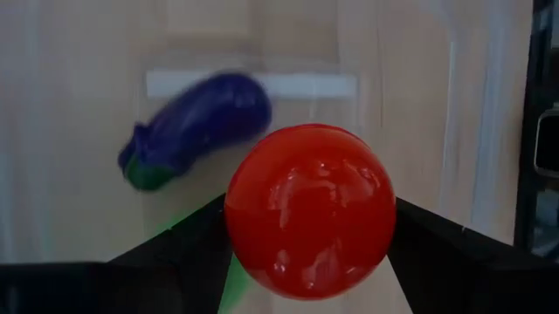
(1) How wide does the red ball measure?
1. 1 centimetre
2. 11 centimetres
3. 5 centimetres
4. 2 centimetres
Solution: 3.
